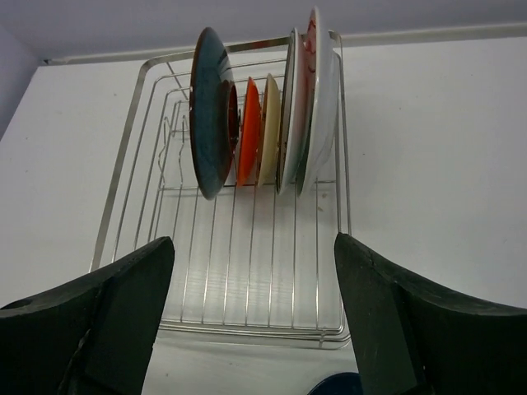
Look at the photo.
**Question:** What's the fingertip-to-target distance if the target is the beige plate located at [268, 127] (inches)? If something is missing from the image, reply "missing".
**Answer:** I'd put it at 9.5 inches.

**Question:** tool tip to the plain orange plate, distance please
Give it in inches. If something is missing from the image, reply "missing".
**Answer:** 9.8 inches in a straight line.

